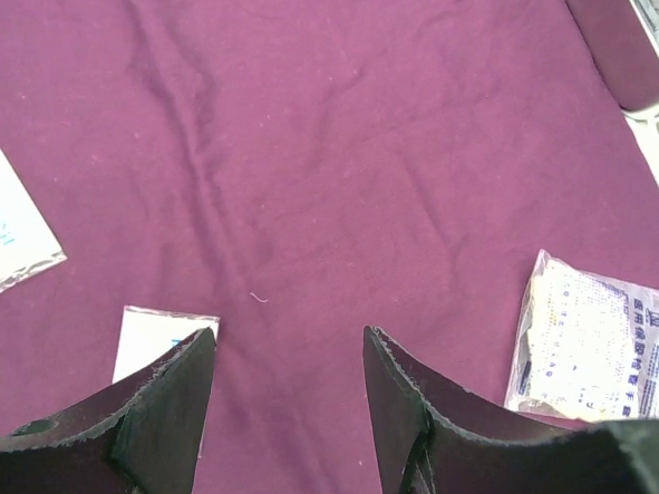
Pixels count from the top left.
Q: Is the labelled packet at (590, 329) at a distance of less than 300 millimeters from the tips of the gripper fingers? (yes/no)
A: Yes.
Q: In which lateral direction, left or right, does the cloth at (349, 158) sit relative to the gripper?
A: Right.
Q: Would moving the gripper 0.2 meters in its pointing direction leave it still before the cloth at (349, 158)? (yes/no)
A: No.
